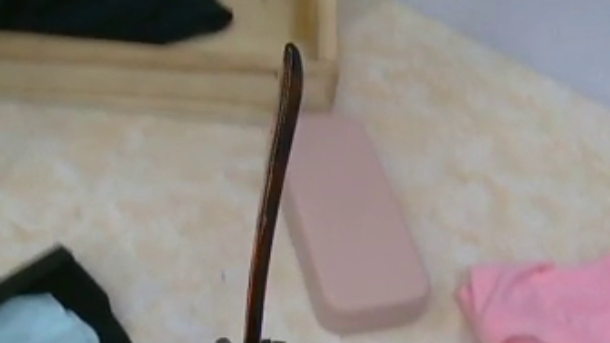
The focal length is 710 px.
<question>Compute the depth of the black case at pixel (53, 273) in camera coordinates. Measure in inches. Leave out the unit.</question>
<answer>16.0</answer>
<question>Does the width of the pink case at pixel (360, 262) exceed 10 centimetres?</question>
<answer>no</answer>
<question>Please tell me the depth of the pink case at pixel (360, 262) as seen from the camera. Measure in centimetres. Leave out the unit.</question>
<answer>43.4</answer>
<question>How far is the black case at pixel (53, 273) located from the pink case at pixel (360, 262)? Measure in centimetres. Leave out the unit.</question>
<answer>18.0</answer>
